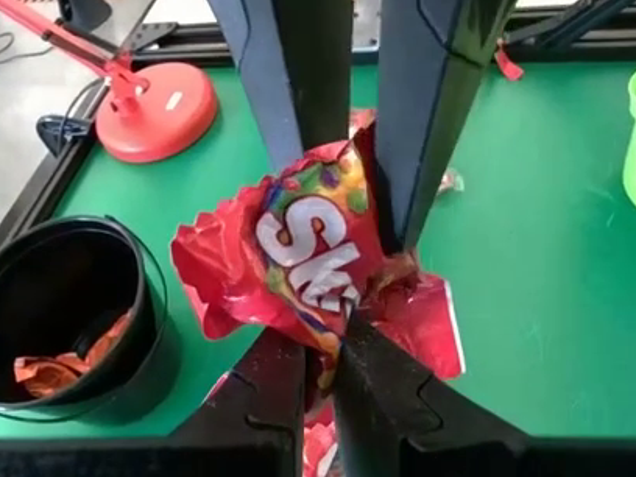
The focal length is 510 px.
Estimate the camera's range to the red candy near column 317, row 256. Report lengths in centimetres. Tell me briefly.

9.5 cm.

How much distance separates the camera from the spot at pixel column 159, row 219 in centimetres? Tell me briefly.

Close to 51.1 cm.

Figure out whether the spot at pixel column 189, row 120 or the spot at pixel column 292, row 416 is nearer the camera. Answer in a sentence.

The spot at pixel column 292, row 416 is nearer the lens.

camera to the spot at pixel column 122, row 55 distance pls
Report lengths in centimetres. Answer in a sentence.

It's roughly 52.1 cm from the lens.

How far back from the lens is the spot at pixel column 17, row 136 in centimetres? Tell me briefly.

Close to 206.0 cm.

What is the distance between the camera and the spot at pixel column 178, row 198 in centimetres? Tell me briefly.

About 52.2 cm.

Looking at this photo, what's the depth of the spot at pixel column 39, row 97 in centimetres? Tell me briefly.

About 219.8 cm.

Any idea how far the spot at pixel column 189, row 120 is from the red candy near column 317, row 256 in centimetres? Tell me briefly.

~50.1 cm

